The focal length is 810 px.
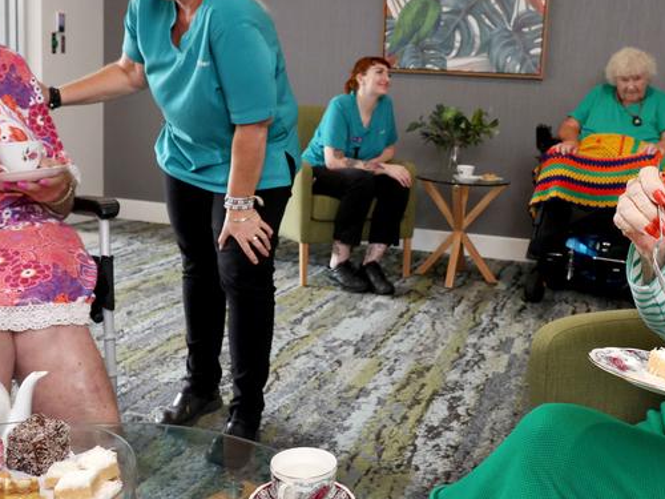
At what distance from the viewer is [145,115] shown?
5.71 meters

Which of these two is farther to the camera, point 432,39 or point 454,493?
point 432,39

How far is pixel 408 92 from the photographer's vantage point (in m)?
5.05

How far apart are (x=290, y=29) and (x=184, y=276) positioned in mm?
3357

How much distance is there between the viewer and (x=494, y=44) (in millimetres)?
4827

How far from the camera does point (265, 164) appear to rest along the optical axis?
6.79 feet

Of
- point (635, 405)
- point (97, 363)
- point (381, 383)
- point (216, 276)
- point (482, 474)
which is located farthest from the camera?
point (381, 383)

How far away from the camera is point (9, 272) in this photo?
5.38ft

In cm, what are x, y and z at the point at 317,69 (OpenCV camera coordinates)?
(-9, -115, 527)

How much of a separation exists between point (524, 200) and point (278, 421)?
297 cm

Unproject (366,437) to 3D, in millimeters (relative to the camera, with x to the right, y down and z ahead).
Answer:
(100, 534, 2305)

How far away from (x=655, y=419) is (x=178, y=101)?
133 centimetres

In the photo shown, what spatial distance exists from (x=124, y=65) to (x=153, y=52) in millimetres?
201

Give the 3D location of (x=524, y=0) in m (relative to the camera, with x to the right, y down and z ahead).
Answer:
(1.14, -1.47, 4.73)

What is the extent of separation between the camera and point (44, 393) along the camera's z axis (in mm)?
1555

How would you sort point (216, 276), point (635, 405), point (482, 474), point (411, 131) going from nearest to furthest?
point (482, 474), point (635, 405), point (216, 276), point (411, 131)

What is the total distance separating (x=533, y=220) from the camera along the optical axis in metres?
4.80

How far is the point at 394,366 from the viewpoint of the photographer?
115 inches

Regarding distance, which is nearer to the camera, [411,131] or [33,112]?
[33,112]

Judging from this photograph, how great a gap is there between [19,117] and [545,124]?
3556 millimetres

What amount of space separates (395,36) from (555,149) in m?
1.55

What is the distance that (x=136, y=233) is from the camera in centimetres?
522
